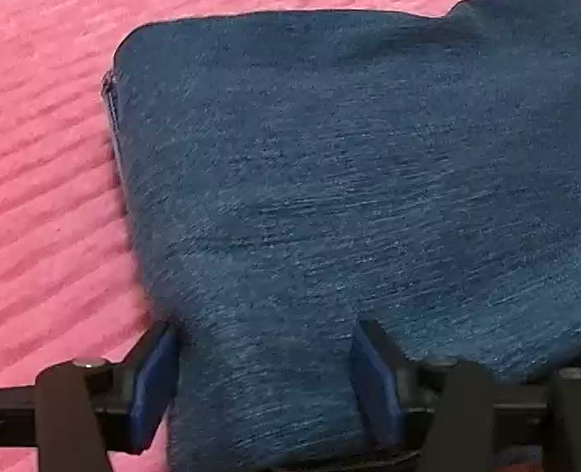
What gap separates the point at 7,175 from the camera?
299 mm

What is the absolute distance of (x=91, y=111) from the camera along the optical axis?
34.1 cm

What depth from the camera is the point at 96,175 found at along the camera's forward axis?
0.30 meters

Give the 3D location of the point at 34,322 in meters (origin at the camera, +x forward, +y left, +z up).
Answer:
(0.237, 0.105, -0.036)

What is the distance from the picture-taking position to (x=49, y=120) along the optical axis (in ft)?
1.09

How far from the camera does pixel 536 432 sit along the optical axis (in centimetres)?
9.5

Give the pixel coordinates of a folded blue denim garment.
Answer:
[442,174]

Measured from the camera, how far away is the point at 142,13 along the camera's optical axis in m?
0.43

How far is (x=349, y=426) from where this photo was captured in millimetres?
138

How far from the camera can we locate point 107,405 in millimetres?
100

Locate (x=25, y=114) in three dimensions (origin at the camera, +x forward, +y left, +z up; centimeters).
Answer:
(33.7, 15.7, 7.1)
